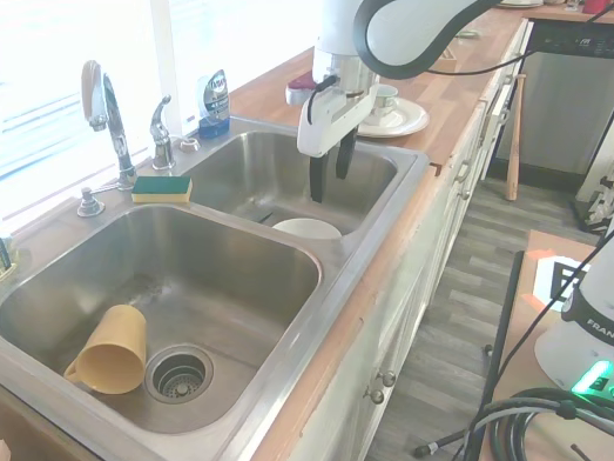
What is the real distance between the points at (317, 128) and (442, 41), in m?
0.183
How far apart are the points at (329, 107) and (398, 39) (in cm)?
14.3
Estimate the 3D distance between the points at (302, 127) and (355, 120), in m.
0.126
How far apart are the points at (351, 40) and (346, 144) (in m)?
0.193
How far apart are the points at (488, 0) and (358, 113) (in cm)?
27.5
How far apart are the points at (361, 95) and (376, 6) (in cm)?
17.9
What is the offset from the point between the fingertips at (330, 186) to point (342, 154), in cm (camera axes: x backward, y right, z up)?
-0.7, 2.0, 5.2
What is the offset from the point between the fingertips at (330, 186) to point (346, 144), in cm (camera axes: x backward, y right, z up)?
0.7, 2.5, 6.8
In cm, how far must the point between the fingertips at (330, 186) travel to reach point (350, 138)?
8.3
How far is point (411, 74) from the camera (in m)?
0.505
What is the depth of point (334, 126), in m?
0.637
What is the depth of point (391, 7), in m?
0.471
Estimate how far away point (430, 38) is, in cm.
46.9
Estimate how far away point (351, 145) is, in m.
0.745
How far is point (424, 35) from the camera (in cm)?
46.9
